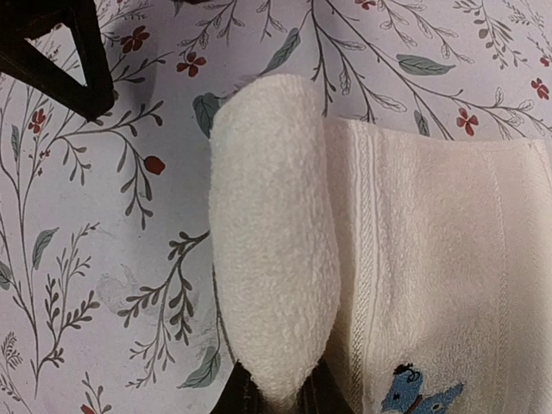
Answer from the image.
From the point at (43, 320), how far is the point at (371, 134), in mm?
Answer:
180 mm.
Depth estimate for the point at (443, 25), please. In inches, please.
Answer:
5.2 in.
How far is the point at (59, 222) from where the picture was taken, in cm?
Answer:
12.0 cm.
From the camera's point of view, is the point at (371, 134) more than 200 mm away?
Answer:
No.
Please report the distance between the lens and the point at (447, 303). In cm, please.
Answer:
8.9 cm.
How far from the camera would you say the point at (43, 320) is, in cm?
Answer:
11.2 cm.
